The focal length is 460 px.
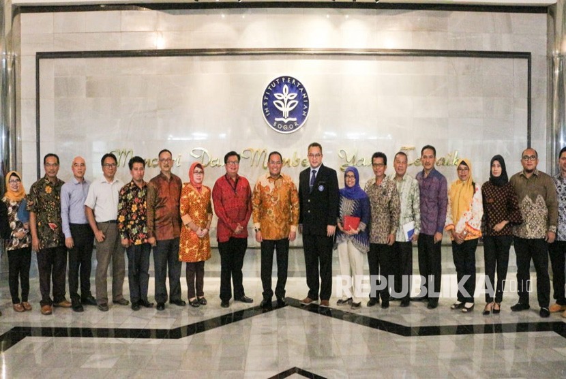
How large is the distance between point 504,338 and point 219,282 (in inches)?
130

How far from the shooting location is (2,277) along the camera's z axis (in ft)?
19.8

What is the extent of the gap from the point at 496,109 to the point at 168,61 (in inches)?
179

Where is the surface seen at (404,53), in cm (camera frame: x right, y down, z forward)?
(166, -186, 628)

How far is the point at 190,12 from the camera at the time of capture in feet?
20.6

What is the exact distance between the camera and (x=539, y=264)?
4.50 m

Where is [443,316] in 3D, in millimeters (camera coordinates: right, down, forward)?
(1537, 1217, 4402)

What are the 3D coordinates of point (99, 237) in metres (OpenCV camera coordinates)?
(-1.83, 0.48, 4.59)

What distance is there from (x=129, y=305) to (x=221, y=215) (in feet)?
4.45

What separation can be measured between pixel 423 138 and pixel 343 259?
8.15 ft

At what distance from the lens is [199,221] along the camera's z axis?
471 cm

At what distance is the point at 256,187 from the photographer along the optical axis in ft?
15.7

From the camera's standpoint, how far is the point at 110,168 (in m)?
4.67

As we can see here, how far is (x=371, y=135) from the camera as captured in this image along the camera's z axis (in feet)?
20.8

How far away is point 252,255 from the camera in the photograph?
20.8 ft

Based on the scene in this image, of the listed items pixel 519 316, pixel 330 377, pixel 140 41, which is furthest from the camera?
pixel 140 41

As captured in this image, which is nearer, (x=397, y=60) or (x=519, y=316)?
(x=519, y=316)

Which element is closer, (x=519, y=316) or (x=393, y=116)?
(x=519, y=316)

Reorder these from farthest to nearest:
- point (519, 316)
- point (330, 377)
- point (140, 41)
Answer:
1. point (140, 41)
2. point (519, 316)
3. point (330, 377)

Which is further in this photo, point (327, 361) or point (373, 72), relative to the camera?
point (373, 72)

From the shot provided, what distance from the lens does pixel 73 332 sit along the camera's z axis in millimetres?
3986

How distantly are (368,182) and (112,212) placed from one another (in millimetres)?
2642

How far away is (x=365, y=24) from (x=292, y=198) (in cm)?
298
